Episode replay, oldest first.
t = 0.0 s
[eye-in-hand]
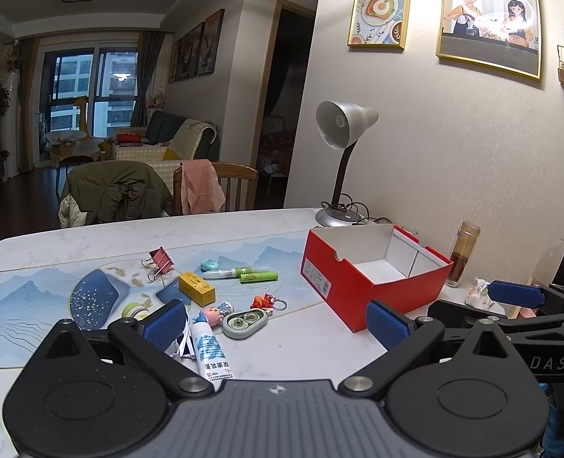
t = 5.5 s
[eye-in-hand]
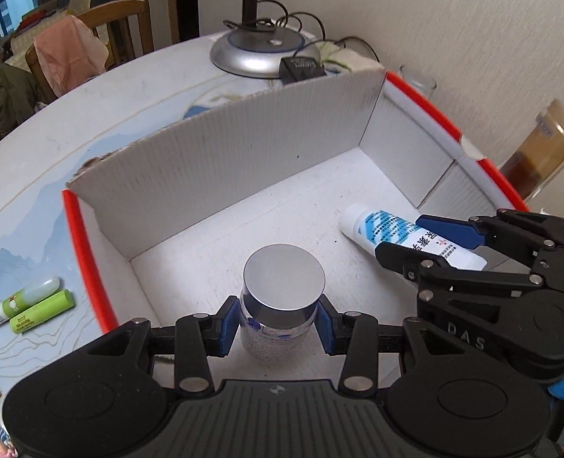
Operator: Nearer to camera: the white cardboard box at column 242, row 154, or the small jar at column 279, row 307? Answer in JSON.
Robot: {"estimate": "small jar"}
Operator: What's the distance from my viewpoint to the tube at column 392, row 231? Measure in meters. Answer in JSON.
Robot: {"estimate_m": 0.190}
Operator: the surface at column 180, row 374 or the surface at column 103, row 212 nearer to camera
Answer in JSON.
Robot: {"estimate": "surface at column 180, row 374"}
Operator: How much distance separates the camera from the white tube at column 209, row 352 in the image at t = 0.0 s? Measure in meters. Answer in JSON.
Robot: {"estimate_m": 0.353}
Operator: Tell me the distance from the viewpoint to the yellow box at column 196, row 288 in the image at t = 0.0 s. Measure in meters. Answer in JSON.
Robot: {"estimate_m": 0.474}
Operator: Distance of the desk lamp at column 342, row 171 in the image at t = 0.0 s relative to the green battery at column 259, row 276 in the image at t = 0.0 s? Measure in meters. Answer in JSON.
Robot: {"estimate_m": 0.527}
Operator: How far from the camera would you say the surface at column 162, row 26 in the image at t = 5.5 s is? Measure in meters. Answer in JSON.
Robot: {"estimate_m": 1.474}
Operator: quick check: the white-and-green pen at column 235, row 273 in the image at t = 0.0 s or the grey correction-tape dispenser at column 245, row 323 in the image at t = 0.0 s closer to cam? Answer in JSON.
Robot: {"estimate": "grey correction-tape dispenser"}
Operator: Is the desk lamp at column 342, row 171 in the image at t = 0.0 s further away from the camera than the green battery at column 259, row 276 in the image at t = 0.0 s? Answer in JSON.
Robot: {"estimate": true}
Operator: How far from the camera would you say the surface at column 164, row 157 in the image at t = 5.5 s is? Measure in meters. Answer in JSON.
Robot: {"estimate_m": 0.164}
